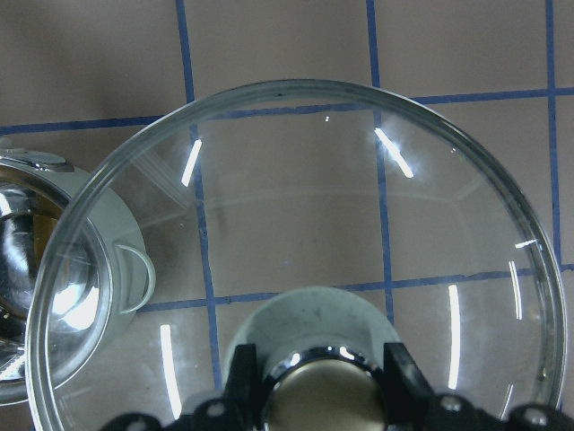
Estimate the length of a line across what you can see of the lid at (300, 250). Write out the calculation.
True size ~ 22.3 cm
Opposite edges: (44, 259), (548, 243)
Size in pixels = sqrt((548 - 44)**2 + (259 - 243)**2) = 504 px
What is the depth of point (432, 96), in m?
0.539
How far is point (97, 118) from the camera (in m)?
0.517
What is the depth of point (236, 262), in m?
0.543
